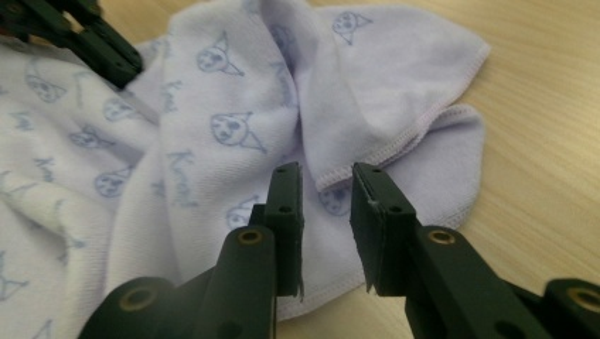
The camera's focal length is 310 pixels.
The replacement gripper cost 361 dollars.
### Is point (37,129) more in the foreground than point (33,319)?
no

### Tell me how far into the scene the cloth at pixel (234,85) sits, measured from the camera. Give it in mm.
Its depth is about 173 millimetres.

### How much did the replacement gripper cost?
361 dollars

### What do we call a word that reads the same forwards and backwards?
A word that reads the same in both directions is called a palindrome.

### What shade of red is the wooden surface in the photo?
The wooden surface isn't red; it is a light tan colour.

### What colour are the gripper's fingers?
The gripper's fingers are black.

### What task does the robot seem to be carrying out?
It seems to be handling a piece of fabric, perhaps to fold or pick it up.

